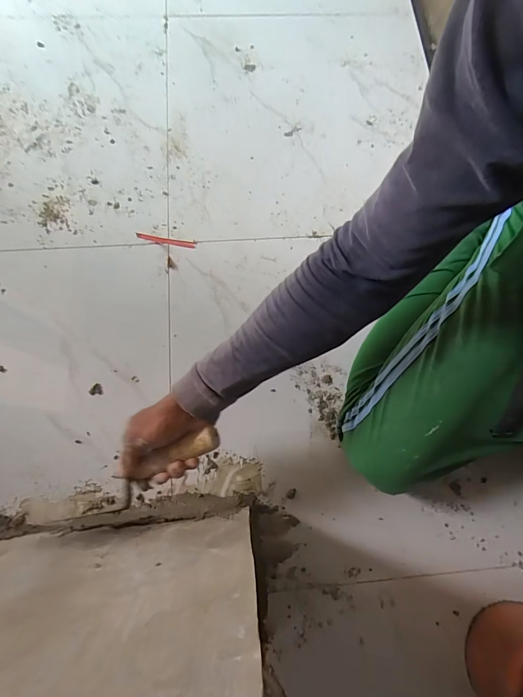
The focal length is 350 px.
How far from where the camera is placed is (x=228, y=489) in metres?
0.562

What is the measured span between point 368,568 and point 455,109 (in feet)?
1.933

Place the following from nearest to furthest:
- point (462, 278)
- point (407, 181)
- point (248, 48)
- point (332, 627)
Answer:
point (407, 181) < point (462, 278) < point (332, 627) < point (248, 48)

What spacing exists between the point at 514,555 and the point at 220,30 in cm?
122.8

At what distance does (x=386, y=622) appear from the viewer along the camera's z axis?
1.710ft

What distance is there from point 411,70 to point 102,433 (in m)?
1.056

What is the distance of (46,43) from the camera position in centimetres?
80.4

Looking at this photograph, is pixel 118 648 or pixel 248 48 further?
pixel 248 48

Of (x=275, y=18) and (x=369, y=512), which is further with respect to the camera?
(x=275, y=18)

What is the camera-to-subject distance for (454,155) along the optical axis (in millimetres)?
204

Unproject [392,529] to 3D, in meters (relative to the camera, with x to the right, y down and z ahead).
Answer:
(0.209, 0.291, 0.558)

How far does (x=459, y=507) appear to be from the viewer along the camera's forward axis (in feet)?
1.862

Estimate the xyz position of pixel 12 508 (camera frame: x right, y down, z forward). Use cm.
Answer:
(-39.3, 25.4, 54.9)

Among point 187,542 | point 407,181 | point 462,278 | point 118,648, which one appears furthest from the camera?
point 462,278

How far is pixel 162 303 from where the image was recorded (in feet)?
2.065

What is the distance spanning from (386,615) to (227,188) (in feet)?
2.605

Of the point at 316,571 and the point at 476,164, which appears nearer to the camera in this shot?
the point at 476,164

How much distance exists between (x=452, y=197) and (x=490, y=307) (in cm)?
24.0

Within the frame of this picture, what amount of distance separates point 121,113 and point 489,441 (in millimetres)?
920

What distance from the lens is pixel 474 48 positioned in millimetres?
165

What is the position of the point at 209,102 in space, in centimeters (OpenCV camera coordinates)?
(-11.4, -54.3, 76.6)

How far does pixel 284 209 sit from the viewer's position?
0.694 metres

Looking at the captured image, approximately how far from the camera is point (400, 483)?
47.7 cm
